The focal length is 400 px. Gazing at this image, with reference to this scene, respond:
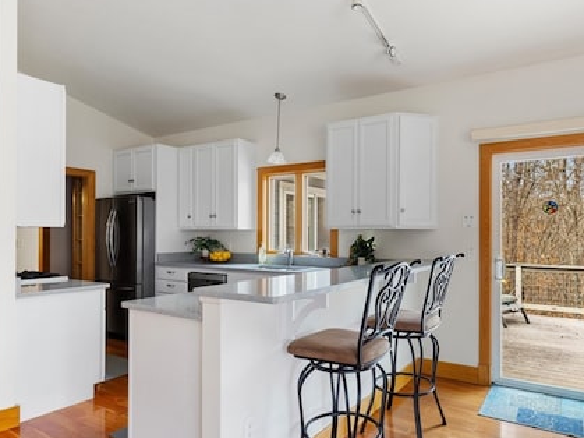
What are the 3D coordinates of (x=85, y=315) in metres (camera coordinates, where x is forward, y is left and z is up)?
(3.28, 1.55, -0.75)

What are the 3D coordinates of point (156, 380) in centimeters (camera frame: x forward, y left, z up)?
(198, 63, -77)

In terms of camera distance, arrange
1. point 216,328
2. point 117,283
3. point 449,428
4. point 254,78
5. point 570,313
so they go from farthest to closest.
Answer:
point 117,283
point 254,78
point 570,313
point 449,428
point 216,328

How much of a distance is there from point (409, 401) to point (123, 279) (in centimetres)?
352

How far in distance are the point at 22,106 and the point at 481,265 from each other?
12.1 feet

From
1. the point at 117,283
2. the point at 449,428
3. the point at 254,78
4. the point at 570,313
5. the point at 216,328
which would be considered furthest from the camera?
the point at 117,283

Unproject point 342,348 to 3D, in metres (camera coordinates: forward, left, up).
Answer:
(1.80, -0.23, -0.59)

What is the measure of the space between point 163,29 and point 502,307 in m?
3.70

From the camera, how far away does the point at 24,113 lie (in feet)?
10.3

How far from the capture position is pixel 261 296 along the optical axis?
1.52 metres

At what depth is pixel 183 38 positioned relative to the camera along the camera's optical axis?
12.0ft

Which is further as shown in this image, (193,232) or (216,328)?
(193,232)

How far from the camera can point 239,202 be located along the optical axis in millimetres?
4727

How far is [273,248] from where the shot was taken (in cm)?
485

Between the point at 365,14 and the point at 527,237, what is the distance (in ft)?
7.16

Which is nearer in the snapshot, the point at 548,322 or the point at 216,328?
the point at 216,328

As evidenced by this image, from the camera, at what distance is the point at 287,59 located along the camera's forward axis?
365 centimetres

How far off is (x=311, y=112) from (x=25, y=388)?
3.39 m

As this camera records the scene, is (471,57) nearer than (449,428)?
No

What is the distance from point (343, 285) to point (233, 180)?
3135mm

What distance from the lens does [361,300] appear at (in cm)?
280

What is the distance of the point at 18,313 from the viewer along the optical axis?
2950mm

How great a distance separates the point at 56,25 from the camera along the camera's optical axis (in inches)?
152
